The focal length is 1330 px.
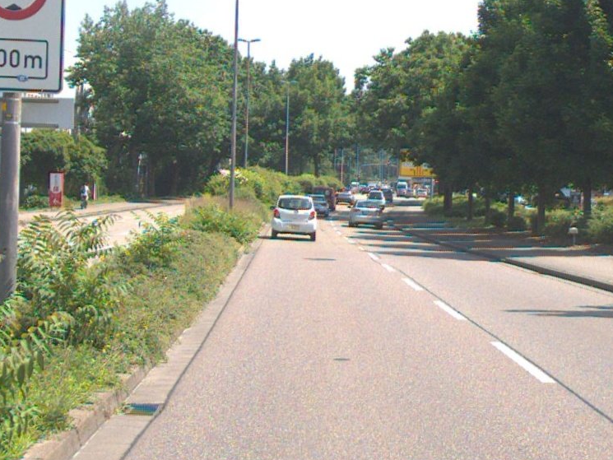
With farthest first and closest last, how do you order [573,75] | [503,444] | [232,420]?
[573,75] → [232,420] → [503,444]

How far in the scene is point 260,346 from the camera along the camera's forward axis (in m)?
13.8

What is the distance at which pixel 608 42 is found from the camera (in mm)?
36431

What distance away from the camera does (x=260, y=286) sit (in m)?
22.6

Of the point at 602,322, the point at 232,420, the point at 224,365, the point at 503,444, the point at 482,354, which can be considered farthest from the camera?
the point at 602,322

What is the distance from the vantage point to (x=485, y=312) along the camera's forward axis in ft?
60.4

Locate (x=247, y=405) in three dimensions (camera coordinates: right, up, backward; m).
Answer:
(-0.43, -1.23, -9.87)

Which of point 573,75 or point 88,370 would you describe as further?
point 573,75

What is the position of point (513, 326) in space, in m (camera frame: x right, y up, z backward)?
(2.56, -1.13, -16.37)

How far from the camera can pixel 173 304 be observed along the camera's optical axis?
1508 centimetres

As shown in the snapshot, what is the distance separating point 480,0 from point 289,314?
4020cm

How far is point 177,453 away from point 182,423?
103 centimetres

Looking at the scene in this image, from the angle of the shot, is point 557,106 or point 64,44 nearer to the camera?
point 64,44

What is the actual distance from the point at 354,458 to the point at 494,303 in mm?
12299

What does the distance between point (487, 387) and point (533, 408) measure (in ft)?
3.19

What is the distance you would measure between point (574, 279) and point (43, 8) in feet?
59.0

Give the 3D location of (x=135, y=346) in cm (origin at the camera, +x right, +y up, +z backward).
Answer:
(-144, -93, -1130)

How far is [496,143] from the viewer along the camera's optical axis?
1818 inches

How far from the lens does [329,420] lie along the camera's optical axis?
30.2 ft

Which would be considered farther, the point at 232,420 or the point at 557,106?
the point at 557,106

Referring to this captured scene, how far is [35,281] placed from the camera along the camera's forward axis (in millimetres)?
10919

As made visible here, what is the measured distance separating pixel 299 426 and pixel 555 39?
31640 mm

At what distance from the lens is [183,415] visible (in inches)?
370
